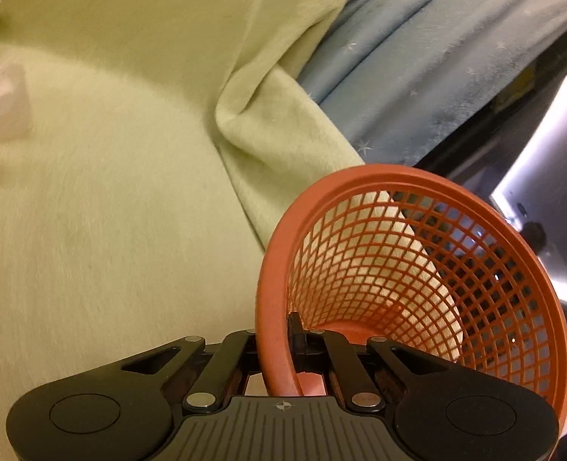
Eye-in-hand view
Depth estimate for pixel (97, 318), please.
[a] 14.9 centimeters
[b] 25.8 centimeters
a
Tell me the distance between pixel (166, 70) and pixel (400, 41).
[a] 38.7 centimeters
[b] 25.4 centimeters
a
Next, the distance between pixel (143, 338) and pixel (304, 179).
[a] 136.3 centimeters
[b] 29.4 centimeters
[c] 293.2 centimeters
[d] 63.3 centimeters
b
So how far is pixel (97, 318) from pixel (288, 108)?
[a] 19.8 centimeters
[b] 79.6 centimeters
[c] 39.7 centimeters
c
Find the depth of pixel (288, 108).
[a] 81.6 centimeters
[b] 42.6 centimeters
b
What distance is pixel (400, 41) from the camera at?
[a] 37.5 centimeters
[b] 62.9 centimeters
a
